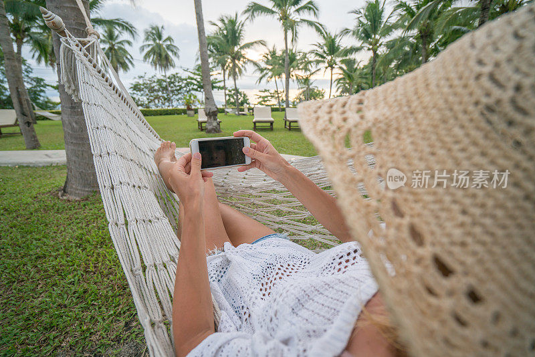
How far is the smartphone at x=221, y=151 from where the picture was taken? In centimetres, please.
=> Around 63.1 centimetres.
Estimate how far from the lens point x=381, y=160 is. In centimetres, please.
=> Maybe 35.8 centimetres.
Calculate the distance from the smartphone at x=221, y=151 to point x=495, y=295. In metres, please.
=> The distance is about 0.514 metres.
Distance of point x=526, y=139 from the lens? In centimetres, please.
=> 31.9 centimetres.
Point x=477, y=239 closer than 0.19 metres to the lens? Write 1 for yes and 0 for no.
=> 0
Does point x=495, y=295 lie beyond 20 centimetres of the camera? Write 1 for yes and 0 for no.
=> 1
